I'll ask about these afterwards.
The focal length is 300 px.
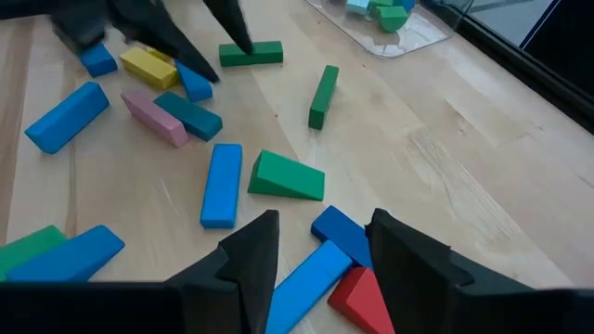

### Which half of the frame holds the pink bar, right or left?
Left

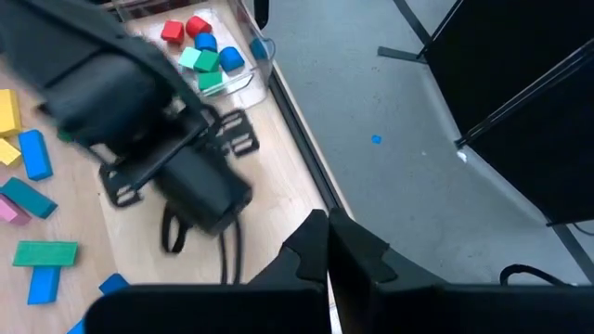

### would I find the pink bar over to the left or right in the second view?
Left

